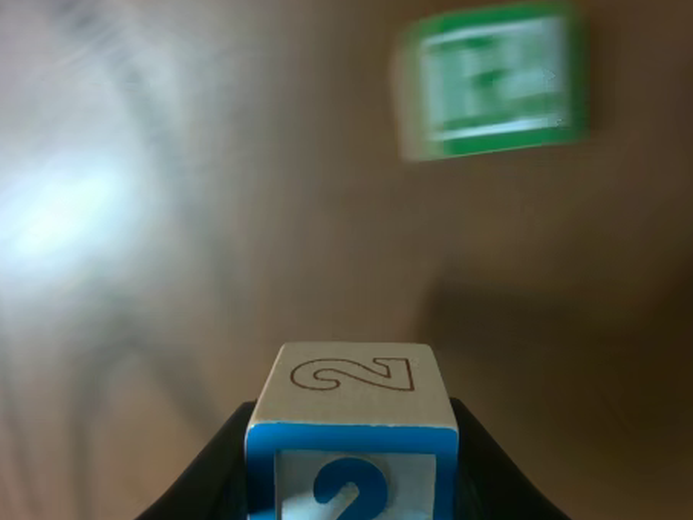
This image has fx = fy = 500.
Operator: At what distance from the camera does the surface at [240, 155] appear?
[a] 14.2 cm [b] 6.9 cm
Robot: a
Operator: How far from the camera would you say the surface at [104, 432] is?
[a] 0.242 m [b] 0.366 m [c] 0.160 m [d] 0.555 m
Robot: c
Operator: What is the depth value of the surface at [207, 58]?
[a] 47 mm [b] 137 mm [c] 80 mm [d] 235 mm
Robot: b
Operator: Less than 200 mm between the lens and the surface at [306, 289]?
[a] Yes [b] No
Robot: a
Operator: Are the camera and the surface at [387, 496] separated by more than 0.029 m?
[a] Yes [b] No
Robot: a
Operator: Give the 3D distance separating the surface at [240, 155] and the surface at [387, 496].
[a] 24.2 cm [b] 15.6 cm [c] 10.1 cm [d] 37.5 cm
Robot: c
